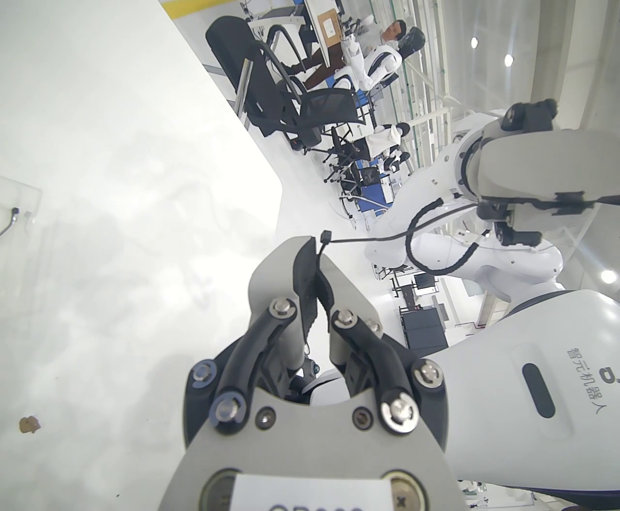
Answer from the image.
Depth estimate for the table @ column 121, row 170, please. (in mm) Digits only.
251

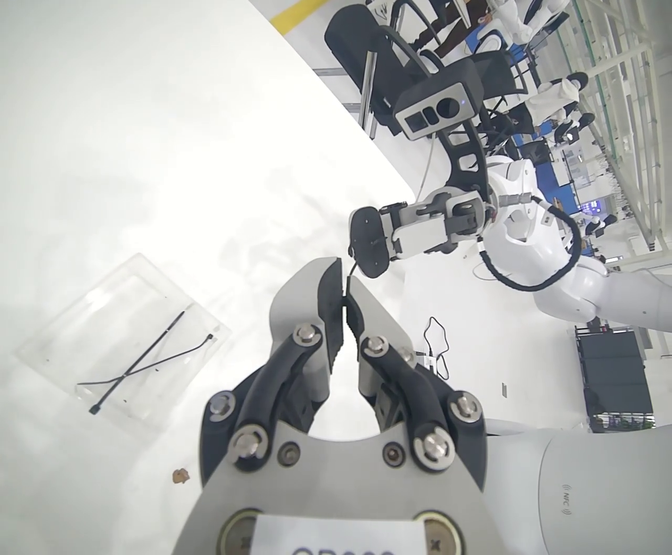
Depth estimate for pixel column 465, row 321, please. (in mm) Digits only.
2391

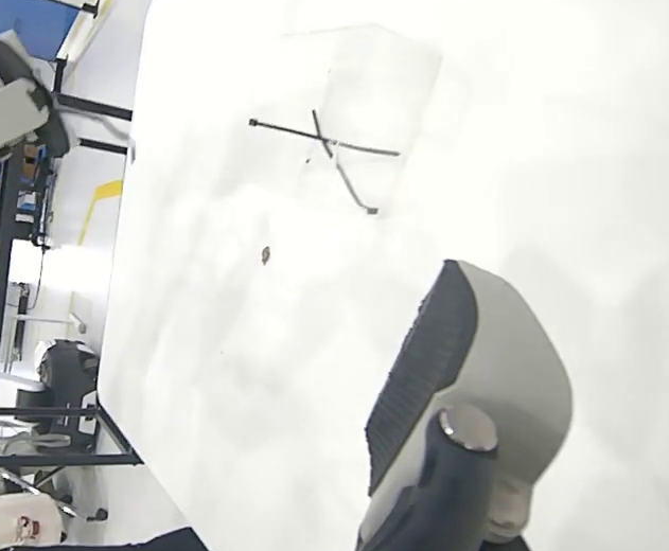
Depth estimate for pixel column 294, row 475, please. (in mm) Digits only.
331

